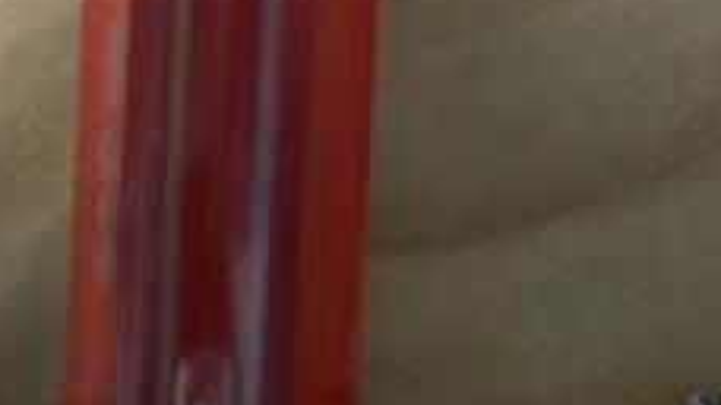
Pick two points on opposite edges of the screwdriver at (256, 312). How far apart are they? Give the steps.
Physical size ≈ 2.2 cm
Edge pixels: (71, 303), (358, 318)
Apparent size = √((358 − 71)² + (318 − 303)²) = 287 px
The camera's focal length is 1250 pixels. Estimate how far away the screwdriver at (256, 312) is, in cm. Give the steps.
Depth = focal length × physical size / apparent size = 1250 × 2.2 / 287 = 9.6 cm
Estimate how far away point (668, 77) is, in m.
0.103
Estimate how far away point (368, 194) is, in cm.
9.8
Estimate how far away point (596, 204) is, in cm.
10.4
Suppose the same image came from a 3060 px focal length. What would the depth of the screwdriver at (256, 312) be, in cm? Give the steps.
Depth = focal length × physical size / apparent size = 3060 × 2.2 / 287 = 23.5 cm
